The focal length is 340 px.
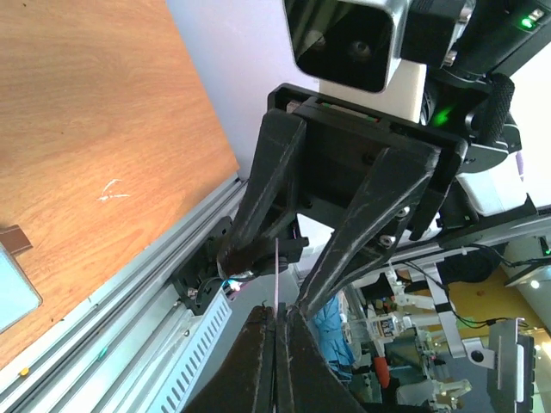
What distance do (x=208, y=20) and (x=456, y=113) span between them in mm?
598

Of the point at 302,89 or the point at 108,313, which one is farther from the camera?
the point at 108,313

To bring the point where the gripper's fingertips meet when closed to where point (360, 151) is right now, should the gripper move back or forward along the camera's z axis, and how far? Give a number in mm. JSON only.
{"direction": "forward", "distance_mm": 60}

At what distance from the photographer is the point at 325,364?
0.203 ft

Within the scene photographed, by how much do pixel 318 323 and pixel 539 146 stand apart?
0.596 m

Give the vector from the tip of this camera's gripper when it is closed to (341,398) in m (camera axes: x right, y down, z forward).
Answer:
(0.010, -0.003, -0.043)

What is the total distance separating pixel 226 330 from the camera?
50.0cm

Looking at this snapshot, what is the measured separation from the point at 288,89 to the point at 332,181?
5.3 cm

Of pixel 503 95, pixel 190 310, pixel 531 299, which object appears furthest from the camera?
pixel 531 299

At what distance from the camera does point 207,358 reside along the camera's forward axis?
44.0cm

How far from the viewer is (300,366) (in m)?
0.061

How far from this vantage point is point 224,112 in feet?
2.382

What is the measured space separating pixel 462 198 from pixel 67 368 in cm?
47.9

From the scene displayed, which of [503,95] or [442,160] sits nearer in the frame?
[442,160]

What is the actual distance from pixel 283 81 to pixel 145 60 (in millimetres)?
281

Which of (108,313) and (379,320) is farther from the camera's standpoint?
(379,320)

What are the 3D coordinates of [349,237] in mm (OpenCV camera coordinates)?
(29, 13, 130)

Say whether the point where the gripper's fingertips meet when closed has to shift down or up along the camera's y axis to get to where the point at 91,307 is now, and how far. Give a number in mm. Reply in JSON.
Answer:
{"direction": "down", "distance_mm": 64}

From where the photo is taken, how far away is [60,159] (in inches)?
12.94

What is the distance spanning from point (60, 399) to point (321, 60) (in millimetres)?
313

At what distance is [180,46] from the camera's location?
63.5 cm

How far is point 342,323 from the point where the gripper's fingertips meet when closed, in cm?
80.7

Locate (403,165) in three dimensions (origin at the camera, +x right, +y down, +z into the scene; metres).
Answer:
(0.053, -0.016, 0.137)

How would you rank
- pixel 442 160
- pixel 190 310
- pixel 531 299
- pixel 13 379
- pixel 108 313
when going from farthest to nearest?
pixel 531 299
pixel 190 310
pixel 108 313
pixel 13 379
pixel 442 160

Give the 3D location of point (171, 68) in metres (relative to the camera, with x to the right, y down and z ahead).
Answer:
(-0.175, -0.235, 0.581)

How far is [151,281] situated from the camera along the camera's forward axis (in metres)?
0.391

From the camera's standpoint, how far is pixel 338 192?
0.594ft
